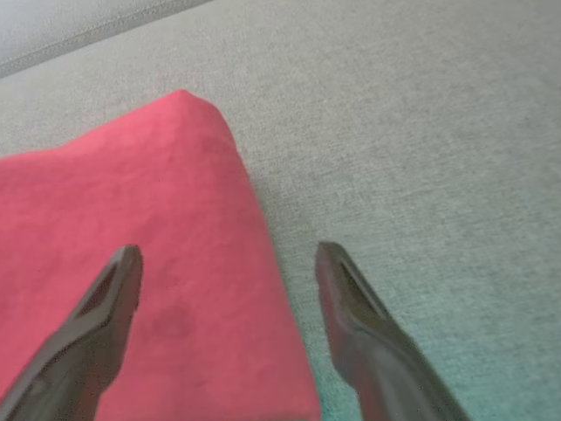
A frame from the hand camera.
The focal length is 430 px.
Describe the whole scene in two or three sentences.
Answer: A red piece of cloth, apparently folded, lies on a grey, fabric-like surface that looks greenish towards the lower right. Two dark gripper fingers reach in from the bottom of the view, one over the cloth and one near its right edge. A seam runs across the surface at the top left.
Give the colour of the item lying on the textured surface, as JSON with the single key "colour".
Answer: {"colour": "red"}
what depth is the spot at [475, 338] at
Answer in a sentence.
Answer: The depth is 0.132 m.
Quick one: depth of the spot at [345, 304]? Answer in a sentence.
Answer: The spot at [345, 304] sits about 0.086 m away.
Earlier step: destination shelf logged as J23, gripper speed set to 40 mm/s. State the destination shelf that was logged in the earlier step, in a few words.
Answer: Shelf J23
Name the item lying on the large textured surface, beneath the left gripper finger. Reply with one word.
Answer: Cloth
